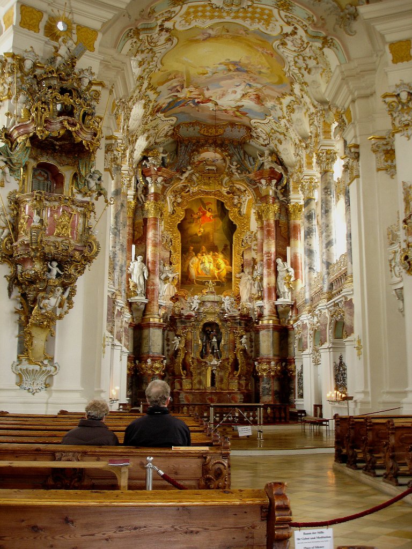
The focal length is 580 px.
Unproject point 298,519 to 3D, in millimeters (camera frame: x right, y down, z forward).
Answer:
(871, 2311, 5488)

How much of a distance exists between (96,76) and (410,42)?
6041mm

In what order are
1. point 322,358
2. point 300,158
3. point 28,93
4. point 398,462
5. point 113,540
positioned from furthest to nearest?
point 300,158 > point 322,358 > point 28,93 > point 398,462 > point 113,540

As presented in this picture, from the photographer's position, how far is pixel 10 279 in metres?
9.23

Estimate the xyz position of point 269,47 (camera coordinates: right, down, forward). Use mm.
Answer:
(1821, -6565, 16844)

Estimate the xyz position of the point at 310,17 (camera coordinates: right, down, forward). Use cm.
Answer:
(256, -627, 1424)

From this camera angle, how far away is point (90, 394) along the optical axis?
10.8 meters

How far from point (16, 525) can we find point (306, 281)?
1887 cm

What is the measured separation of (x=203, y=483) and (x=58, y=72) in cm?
728

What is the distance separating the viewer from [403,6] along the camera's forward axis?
1141cm

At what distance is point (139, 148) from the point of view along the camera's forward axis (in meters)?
22.4

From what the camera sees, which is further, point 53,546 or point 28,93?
point 28,93

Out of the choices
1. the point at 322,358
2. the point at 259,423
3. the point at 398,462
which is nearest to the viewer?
the point at 398,462

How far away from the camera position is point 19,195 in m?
9.17

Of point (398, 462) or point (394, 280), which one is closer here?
point (398, 462)

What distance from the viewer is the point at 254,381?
2336cm

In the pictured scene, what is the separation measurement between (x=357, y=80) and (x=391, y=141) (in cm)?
182

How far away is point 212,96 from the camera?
20.6 meters

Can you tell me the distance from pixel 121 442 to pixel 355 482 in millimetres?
3974

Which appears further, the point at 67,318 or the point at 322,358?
the point at 322,358

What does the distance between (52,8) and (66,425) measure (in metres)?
7.59

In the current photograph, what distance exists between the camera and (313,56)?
15766 mm

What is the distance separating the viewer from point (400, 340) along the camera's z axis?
40.3 ft
